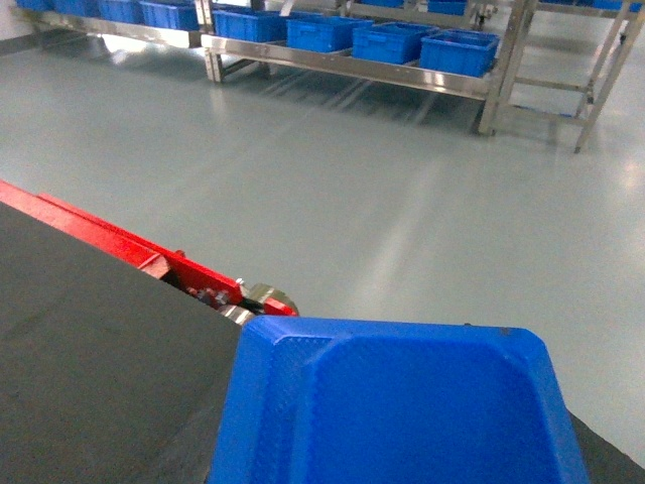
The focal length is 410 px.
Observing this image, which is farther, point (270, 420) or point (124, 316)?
point (124, 316)

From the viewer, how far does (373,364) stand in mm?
70

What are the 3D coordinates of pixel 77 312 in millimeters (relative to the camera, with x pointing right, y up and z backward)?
(-235, -55, -373)

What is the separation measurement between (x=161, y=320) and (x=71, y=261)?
138 millimetres

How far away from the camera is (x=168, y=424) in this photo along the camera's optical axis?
30.2 cm

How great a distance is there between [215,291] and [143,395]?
13.2 centimetres

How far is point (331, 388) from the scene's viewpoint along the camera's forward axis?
67 mm

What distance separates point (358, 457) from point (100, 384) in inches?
12.70

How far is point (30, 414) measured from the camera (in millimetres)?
297

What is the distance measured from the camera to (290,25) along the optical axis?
2.50 metres

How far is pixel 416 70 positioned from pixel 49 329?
7.699 feet

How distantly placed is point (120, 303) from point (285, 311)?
156mm

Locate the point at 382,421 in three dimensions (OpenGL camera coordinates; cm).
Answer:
(0.8, -2.8, -6.7)

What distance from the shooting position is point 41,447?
0.28 m

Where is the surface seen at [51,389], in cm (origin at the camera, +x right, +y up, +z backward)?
(-21.7, -10.7, -31.3)

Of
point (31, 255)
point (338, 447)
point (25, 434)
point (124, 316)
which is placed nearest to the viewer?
point (338, 447)

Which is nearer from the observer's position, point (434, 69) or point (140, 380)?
point (140, 380)

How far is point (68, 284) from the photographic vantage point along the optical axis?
0.40 metres

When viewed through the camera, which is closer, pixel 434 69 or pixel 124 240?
pixel 124 240

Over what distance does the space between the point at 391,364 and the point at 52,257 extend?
47.0 cm

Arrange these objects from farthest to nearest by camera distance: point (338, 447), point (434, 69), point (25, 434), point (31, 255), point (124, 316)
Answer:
point (434, 69) > point (31, 255) > point (124, 316) > point (25, 434) > point (338, 447)

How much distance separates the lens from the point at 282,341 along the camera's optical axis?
0.248ft

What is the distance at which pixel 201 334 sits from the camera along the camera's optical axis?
36.5 cm
